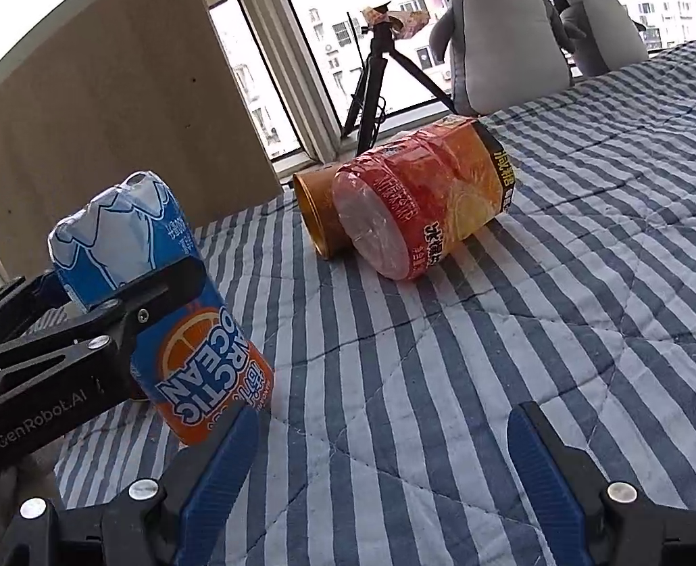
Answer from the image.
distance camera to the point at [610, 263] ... 201 millimetres
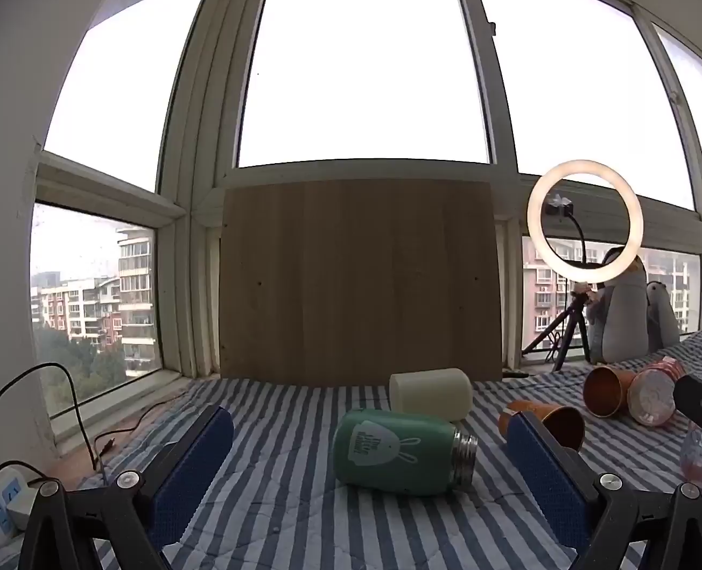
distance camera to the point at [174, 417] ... 406 millimetres
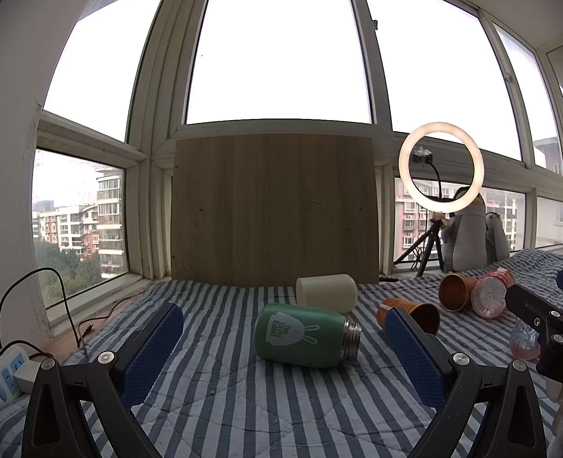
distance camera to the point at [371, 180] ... 615 millimetres
